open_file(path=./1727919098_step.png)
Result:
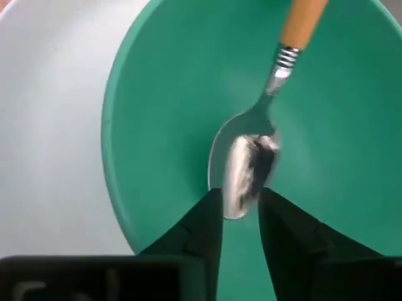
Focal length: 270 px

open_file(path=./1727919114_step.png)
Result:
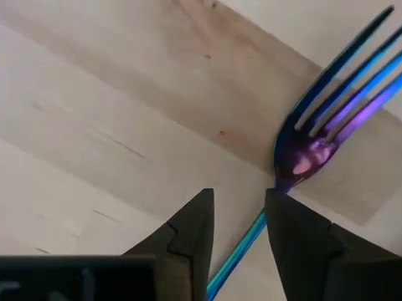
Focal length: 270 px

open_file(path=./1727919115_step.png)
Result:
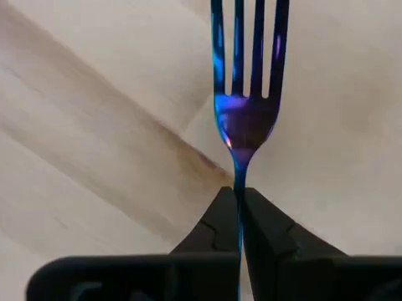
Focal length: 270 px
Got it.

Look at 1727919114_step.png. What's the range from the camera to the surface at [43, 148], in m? 0.120 m
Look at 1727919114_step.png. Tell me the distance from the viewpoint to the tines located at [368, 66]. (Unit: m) 0.093 m
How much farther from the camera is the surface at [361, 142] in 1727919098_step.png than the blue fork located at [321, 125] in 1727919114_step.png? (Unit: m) 0.047 m
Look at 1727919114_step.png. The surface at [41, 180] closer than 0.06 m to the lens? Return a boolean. False
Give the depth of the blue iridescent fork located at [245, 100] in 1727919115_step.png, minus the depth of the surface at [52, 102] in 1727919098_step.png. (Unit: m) -0.048 m
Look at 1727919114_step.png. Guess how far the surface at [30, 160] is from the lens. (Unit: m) 0.123 m
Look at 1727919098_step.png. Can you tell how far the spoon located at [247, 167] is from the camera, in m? 0.111 m
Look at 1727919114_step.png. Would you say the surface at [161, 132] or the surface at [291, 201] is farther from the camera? The surface at [161, 132]
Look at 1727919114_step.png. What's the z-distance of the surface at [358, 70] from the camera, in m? 0.094 m
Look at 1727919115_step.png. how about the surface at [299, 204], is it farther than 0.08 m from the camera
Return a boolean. True
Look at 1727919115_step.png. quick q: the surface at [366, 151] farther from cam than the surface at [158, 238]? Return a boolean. False
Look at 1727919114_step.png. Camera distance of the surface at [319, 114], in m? 0.101 m
